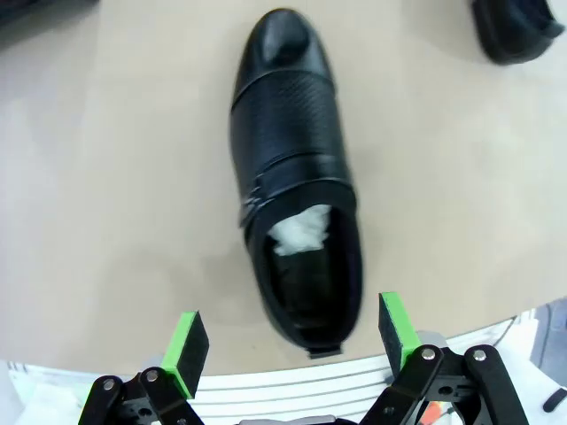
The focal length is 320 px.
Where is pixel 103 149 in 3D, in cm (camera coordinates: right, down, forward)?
(-16.8, -6.4, 26.0)

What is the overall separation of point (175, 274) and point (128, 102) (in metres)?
0.165

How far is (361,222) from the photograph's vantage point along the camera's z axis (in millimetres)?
290

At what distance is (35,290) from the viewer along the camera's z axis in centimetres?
27.1

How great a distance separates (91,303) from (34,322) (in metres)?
0.097

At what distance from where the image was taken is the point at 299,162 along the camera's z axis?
0.658 feet

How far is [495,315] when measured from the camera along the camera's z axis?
32.4 cm

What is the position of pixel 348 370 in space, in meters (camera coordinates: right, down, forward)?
(0.100, 0.240, 0.462)

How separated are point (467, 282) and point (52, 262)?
444mm

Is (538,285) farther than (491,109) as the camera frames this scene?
Yes

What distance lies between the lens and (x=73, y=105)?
0.820 feet

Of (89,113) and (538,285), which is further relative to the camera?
(538,285)

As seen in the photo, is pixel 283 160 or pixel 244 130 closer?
pixel 283 160

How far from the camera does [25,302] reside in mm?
271

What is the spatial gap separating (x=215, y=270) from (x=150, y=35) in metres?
0.230

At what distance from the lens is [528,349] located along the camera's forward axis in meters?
0.479

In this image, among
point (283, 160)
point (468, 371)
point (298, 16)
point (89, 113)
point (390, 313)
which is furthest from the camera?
point (89, 113)

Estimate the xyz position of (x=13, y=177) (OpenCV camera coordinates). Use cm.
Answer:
(-28.9, -4.3, 25.2)

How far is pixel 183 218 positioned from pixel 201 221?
0.016 meters

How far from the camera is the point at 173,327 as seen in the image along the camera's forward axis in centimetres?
28.9

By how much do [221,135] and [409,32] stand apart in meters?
0.211

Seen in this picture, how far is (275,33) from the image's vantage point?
22.4 cm

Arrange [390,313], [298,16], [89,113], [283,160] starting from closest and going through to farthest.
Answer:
[390,313] < [283,160] < [298,16] < [89,113]
